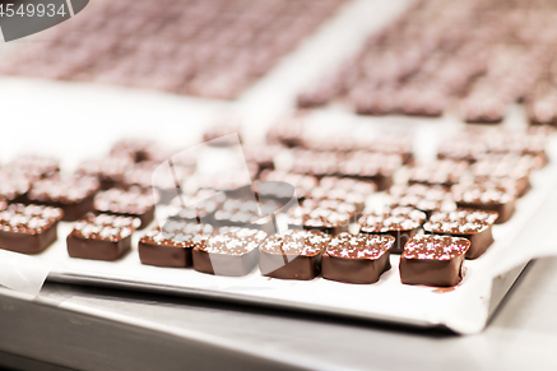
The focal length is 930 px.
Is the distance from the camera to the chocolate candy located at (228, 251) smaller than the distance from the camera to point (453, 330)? no
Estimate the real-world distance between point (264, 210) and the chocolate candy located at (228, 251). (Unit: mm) 45 mm
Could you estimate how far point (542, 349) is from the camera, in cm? 28.7 cm
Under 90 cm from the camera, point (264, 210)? yes
